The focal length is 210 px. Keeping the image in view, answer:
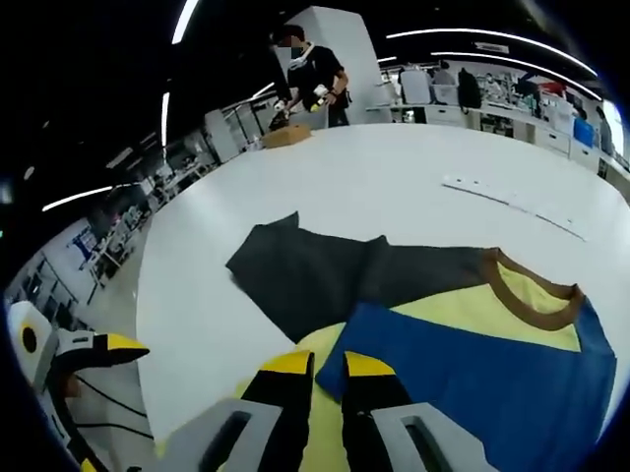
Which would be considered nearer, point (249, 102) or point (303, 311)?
point (303, 311)

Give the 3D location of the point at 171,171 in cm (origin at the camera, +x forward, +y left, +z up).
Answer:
(397.7, 386.7, 211.2)

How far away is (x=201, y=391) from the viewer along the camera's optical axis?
15.3cm

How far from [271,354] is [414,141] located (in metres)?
0.645

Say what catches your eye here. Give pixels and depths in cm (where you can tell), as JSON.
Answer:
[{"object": "cardboard box", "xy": [287, 135], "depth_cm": 93.2}, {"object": "white strip", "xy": [512, 202]}, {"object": "table", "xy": [395, 166], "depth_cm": 40.5}, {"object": "brown collar", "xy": [537, 300]}]

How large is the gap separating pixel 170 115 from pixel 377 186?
5.333 meters

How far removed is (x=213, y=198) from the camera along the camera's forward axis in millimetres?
664

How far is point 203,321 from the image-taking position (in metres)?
0.230

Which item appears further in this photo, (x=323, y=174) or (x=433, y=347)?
(x=323, y=174)

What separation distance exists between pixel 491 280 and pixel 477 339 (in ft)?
0.233

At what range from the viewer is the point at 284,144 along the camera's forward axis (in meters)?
0.987

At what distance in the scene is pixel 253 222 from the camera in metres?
0.387

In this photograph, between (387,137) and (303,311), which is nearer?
(303,311)

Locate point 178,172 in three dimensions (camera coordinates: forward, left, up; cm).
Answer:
(390.4, 352.8, 199.5)

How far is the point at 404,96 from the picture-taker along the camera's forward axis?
63.62 inches

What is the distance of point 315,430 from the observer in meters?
0.107

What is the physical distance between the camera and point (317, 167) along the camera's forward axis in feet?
1.719

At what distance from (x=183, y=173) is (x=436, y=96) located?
502.2cm
